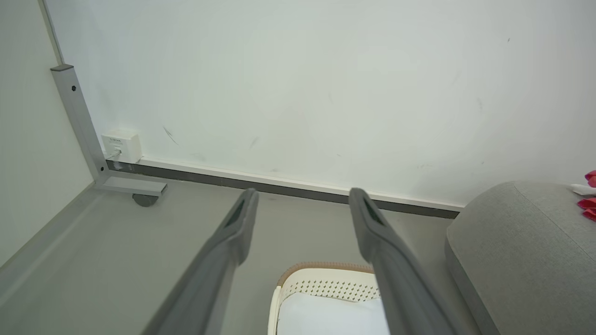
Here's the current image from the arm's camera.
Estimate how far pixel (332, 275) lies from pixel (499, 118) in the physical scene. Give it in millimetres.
Close to 679 millimetres.

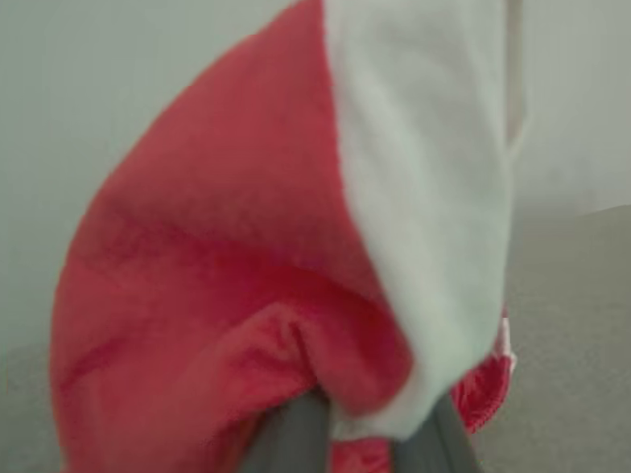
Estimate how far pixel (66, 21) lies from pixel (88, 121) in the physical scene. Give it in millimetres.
Close to 78 millimetres.

